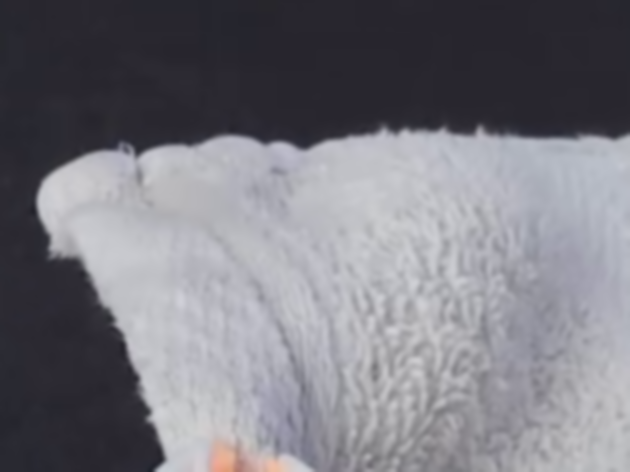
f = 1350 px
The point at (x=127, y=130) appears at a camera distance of 9 in.
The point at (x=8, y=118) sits 9 in from the camera.
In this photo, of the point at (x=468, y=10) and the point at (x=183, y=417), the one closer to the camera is the point at (x=183, y=417).
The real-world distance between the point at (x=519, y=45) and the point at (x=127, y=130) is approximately 3 in.
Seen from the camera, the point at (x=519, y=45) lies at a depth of 10 in.
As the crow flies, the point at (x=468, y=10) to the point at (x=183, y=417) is 5 in.
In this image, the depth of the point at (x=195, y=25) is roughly 9 in.
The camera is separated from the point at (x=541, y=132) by 9 in.
